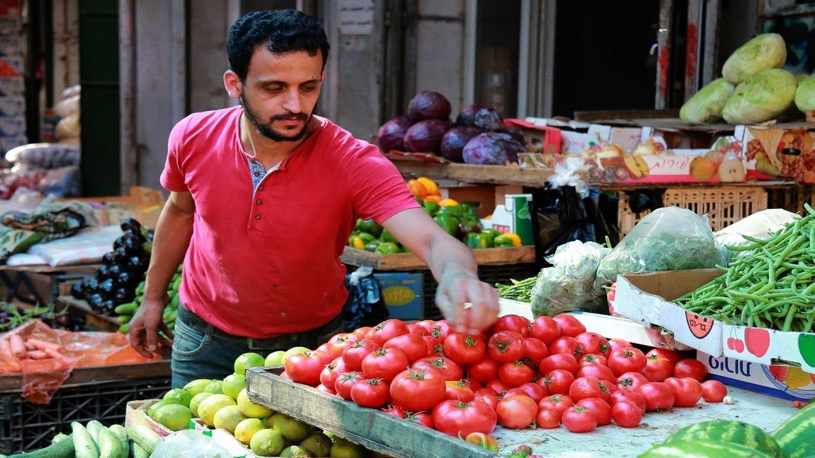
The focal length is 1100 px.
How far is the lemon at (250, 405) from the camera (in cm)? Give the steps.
Opposite edges: (239, 391), (269, 416)
Physical span ≈ 11.5 cm
Span in pixels = √((269 - 239)² + (416 - 391)²) = 39 px
Distance from the camera = focal length × physical span / span in pixels = 1100 × 11.5 / 39 = 324.4 cm
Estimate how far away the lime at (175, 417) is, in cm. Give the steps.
Opposite edges: (154, 417), (191, 417)
Physical span ≈ 12.5 cm
Span in pixels = 191 - 154 = 37 px
Distance from the camera = focal length × physical span / span in pixels = 1100 × 12.5 / 37 = 371.6 cm
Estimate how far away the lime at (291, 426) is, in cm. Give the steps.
Opposite edges: (269, 418), (307, 436)
Physical span ≈ 12.2 cm
Span in pixels = √((307 - 269)² + (436 - 418)²) = 42 px
Distance from the camera = focal length × physical span / span in pixels = 1100 × 12.2 / 42 = 319.5 cm
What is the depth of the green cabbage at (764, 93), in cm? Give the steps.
Opposite edges: (722, 109), (796, 86)
Physical span ≈ 40.1 cm
Span in pixels = √((796 - 722)² + (109 - 86)²) = 77 px
Distance from the camera = focal length × physical span / span in pixels = 1100 × 40.1 / 77 = 572.9 cm
